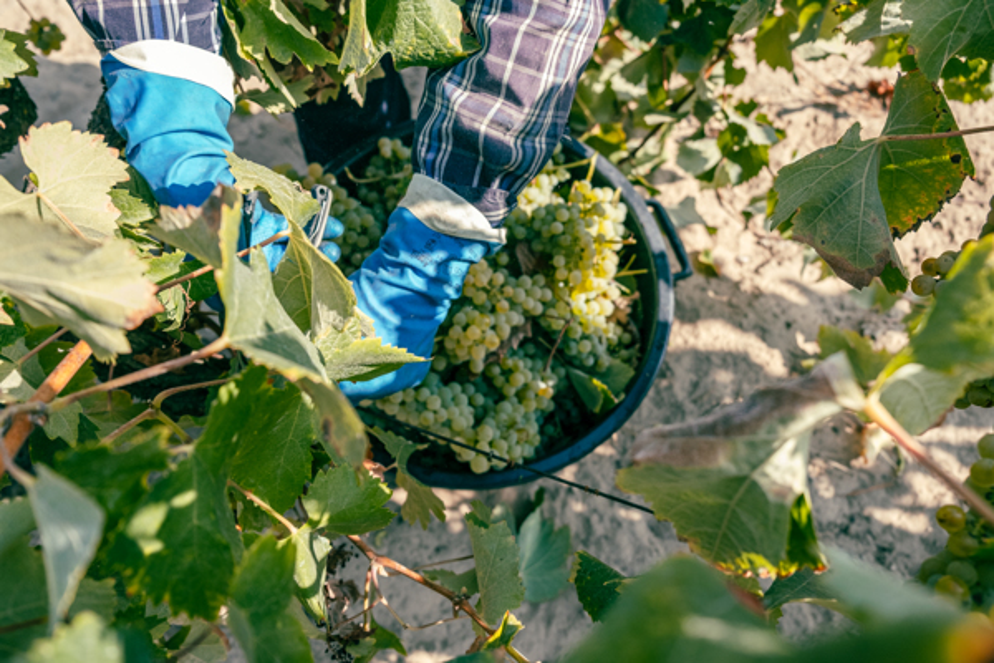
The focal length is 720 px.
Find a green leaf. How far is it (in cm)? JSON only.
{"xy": [196, 514], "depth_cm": 38.7}
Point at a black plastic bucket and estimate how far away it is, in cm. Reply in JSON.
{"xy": [646, 289], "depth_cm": 96.5}
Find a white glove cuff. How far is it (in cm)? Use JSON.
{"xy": [181, 63], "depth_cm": 71.7}
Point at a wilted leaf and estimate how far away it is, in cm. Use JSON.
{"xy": [494, 564], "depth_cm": 60.5}
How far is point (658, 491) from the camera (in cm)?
41.2
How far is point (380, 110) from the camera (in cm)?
104.4
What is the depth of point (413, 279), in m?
0.767
